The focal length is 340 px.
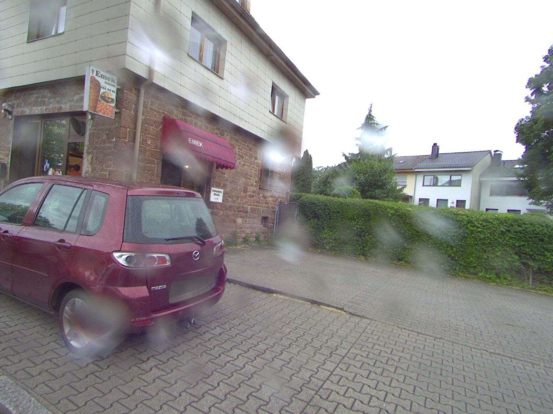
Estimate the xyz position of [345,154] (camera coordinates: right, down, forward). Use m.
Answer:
(5.60, -4.19, 28.49)

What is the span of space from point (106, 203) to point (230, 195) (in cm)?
855

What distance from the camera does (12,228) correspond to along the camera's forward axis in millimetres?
3324

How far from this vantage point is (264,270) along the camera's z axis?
7.51m

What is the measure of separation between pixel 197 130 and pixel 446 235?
27.8 ft

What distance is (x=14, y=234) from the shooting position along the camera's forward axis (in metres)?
3.30

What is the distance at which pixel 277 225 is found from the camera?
558 inches

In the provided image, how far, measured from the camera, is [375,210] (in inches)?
486

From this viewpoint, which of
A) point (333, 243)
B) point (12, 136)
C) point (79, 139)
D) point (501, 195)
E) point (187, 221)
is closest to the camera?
point (187, 221)

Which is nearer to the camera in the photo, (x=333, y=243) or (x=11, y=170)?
(x=11, y=170)

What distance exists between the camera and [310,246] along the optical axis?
520 inches

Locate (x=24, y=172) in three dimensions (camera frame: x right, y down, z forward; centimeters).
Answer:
(-725, -96, 946)

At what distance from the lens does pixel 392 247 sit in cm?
1201

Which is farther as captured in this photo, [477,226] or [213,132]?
[477,226]

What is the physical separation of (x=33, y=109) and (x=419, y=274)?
38.7 ft

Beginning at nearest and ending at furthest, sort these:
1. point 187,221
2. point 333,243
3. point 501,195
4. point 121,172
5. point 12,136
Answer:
point 187,221, point 121,172, point 12,136, point 333,243, point 501,195

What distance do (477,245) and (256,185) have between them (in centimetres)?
753

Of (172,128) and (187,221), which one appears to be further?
(172,128)

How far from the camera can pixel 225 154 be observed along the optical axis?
380 inches

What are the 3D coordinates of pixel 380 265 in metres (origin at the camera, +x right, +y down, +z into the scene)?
(3.44, 1.88, 11.49)

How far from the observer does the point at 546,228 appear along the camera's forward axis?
1041 centimetres

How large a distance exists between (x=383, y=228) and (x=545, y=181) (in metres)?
18.0

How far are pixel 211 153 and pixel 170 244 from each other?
6194 mm
